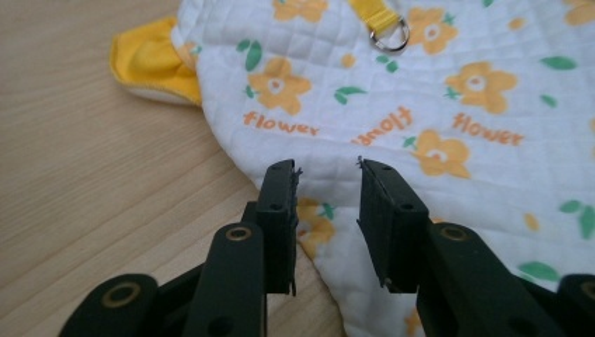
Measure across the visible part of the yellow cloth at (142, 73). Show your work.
Physical size ≈ 3.2 cm
Edge pixels: (120, 81), (183, 61)
Apparent size = √((183 − 120)² + (81 − 61)²) = 66 px
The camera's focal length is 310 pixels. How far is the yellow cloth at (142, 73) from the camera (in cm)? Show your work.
Distance from the camera = focal length × physical size / apparent size = 310 × 3.2 / 66 = 15.0 cm
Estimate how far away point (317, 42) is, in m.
0.138
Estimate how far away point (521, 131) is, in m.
0.126
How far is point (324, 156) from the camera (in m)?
0.104
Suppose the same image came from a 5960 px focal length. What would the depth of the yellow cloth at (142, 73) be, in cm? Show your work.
Distance from the camera = focal length × physical size / apparent size = 5960 × 3.2 / 66 = 289.0 cm
